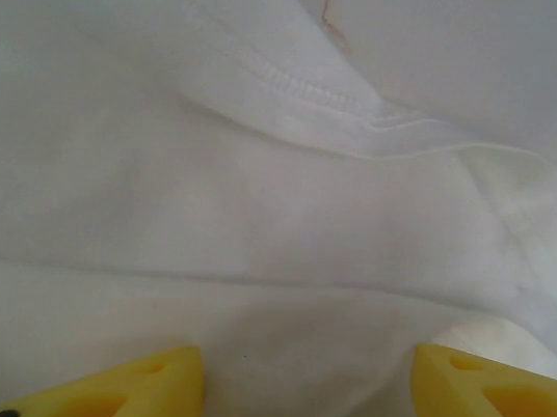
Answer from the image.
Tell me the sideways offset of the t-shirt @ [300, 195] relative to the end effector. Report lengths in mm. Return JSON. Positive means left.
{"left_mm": 2}

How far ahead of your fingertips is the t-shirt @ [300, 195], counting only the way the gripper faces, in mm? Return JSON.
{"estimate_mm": 34}

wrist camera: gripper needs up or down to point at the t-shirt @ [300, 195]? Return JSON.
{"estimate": "up"}

